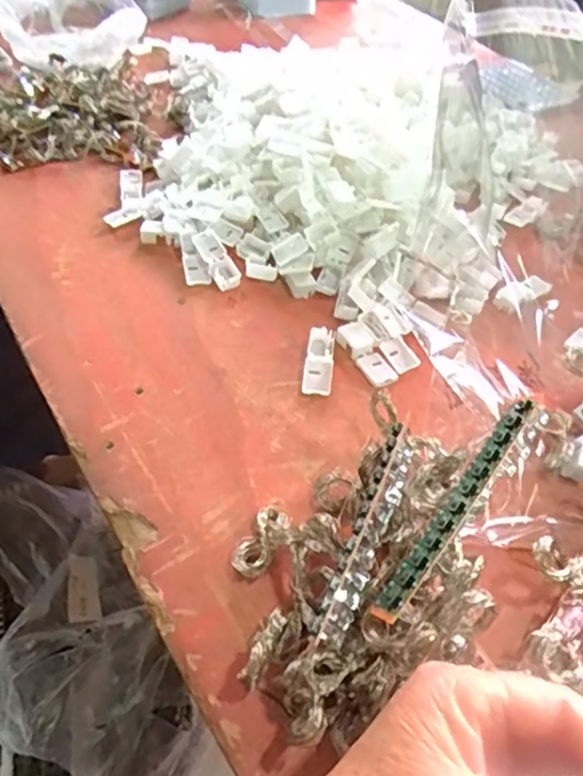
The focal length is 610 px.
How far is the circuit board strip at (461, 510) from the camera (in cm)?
27.3
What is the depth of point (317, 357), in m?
0.424
